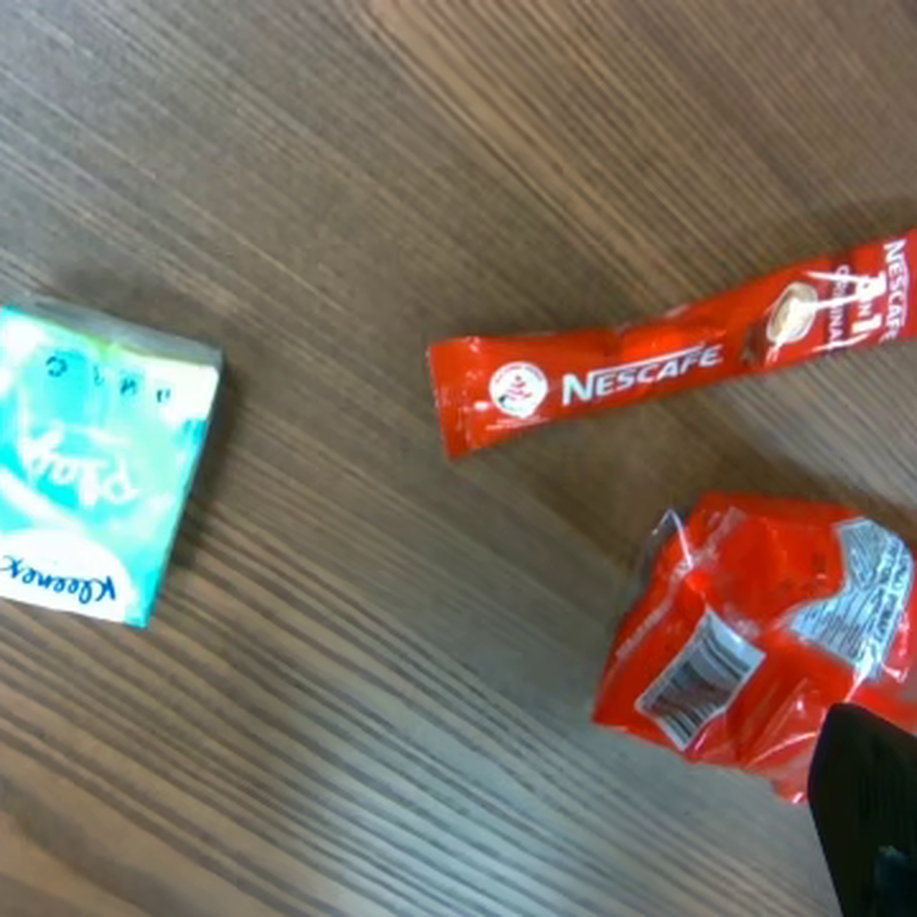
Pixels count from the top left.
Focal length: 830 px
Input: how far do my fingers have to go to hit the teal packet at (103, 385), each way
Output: Roughly 68 mm to the left, 4 mm up and 108 mm forward.
